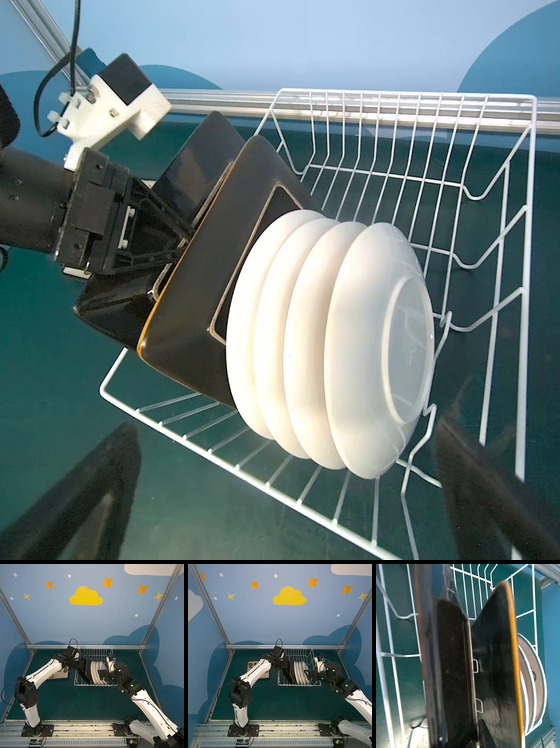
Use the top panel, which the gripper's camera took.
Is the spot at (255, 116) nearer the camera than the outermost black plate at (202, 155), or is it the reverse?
The outermost black plate at (202, 155)
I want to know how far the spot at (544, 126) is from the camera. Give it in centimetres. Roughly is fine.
About 38 centimetres
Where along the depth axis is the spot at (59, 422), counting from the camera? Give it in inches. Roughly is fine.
About 17 inches
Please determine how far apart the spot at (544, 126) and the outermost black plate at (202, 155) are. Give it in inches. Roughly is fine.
About 17 inches
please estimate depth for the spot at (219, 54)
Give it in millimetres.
About 529 millimetres
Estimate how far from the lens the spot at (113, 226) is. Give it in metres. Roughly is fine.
About 0.22 metres
